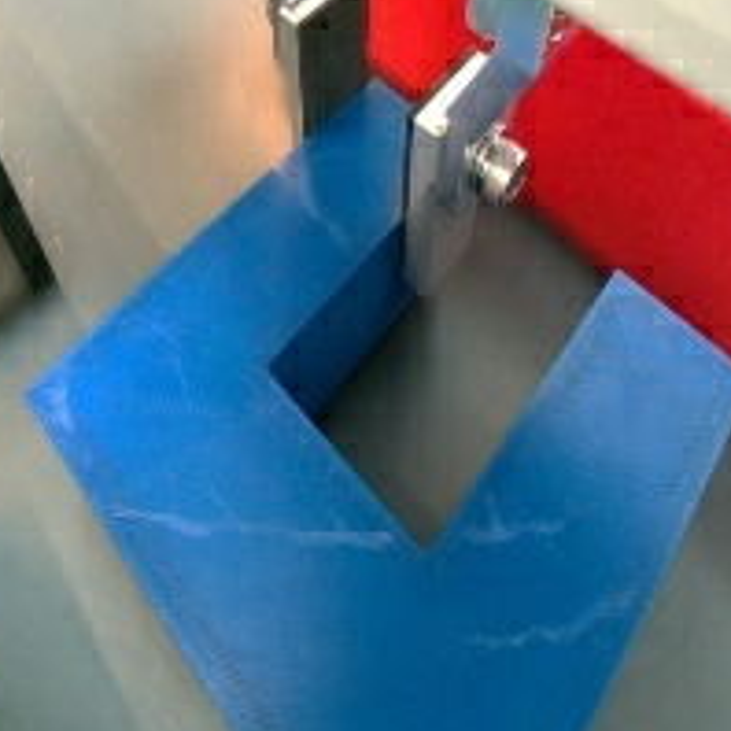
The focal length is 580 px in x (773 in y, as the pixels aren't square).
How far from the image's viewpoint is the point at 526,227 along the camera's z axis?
179mm

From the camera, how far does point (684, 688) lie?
0.128m

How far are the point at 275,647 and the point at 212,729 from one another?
43 mm

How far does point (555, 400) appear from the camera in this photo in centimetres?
10.9

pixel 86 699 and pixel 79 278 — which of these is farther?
pixel 79 278

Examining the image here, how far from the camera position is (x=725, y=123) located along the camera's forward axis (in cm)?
12.3

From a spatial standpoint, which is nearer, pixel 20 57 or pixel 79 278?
pixel 79 278

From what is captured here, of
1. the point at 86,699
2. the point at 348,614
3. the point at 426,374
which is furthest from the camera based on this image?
the point at 426,374

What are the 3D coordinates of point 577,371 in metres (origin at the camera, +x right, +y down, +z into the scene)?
(0.041, 0.001, 0.112)

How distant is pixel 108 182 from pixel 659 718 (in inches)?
7.24

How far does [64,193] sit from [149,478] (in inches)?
4.43

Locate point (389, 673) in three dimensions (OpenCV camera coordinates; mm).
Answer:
(4, 35, 89)

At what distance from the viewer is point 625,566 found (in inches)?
3.79

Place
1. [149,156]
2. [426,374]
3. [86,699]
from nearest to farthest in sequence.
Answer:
1. [86,699]
2. [426,374]
3. [149,156]

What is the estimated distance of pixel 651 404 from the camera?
0.109 metres

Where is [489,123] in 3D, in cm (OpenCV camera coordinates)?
(2.5, -3.6, 11.3)

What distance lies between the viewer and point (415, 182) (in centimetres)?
11.6

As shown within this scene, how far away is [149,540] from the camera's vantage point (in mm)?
95

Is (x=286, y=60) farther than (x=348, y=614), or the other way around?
(x=286, y=60)

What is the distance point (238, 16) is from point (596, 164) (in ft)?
0.470

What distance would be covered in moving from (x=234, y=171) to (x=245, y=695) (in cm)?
13.1

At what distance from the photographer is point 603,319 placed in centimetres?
11.8

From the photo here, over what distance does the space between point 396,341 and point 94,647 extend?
9.2 cm
